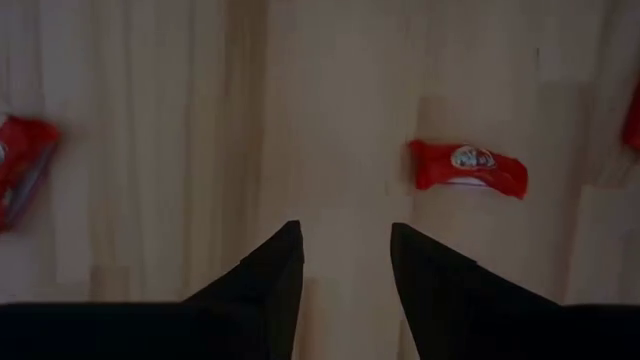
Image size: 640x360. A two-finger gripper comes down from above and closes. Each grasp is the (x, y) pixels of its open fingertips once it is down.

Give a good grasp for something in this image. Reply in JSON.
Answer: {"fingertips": [[456, 206], [477, 124]]}

